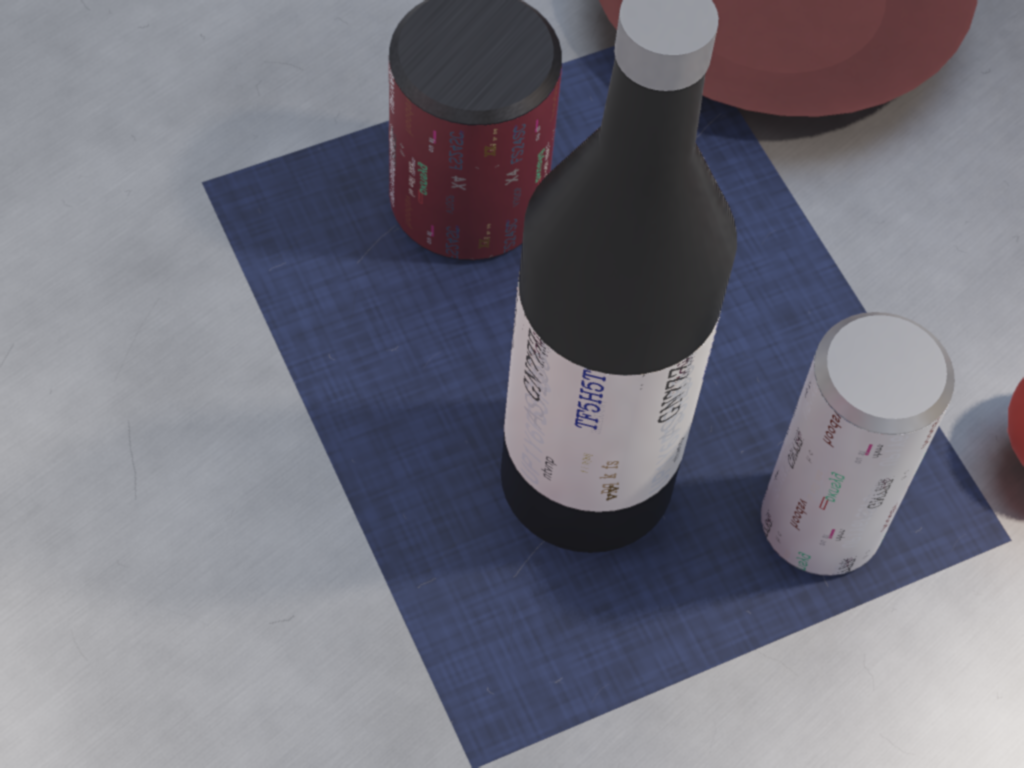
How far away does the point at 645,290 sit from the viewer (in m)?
0.66

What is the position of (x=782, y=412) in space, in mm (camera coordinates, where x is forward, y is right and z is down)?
(872, 121, 13)

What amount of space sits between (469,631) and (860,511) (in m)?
0.17

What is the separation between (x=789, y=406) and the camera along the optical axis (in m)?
0.87

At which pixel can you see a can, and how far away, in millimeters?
[855, 441], 730 millimeters

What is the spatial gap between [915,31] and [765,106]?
10.1 centimetres

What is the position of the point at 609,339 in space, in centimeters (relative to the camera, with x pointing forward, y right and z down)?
(68.3, 3.4, -1.6)

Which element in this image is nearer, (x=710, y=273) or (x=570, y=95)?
(x=710, y=273)

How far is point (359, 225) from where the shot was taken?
0.91 meters

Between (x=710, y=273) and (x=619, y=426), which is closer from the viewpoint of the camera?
(x=710, y=273)

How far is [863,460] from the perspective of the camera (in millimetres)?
739

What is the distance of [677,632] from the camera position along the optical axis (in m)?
0.82

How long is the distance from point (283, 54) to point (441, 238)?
0.14 m

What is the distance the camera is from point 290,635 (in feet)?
2.65

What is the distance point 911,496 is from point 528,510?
17.1 centimetres

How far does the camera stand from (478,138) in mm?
820

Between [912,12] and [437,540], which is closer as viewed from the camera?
[437,540]

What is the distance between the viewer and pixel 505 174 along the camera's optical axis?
847 millimetres
